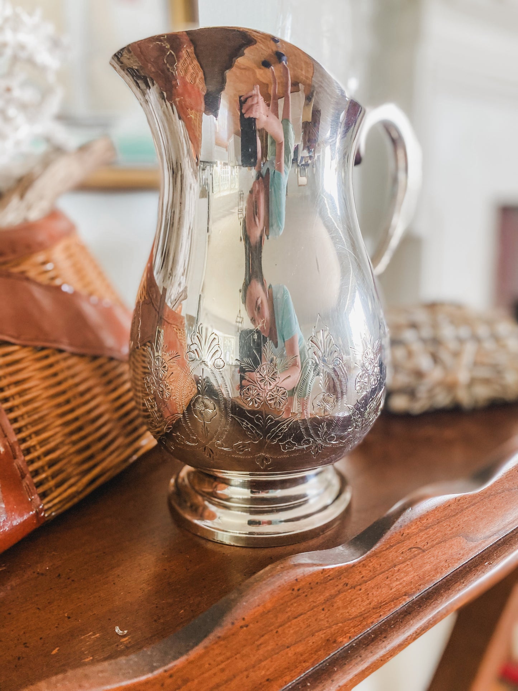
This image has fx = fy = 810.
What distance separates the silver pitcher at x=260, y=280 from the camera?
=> 31.9cm
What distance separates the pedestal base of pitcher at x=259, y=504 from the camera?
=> 34.9cm
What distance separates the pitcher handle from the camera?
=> 40.1cm
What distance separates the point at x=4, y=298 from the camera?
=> 37.3cm
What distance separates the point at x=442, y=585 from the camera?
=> 31.6cm
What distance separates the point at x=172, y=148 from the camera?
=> 33.0cm
